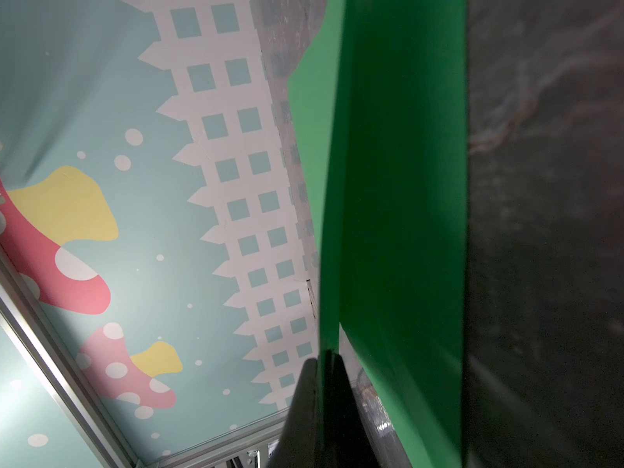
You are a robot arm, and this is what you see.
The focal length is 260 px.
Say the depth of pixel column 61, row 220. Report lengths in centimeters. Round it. 38 cm
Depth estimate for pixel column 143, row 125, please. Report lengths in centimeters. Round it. 36 cm
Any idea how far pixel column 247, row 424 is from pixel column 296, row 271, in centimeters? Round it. 35 cm
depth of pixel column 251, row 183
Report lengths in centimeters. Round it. 42 cm
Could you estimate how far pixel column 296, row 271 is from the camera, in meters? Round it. 0.49 m
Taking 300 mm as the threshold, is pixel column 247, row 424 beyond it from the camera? Yes
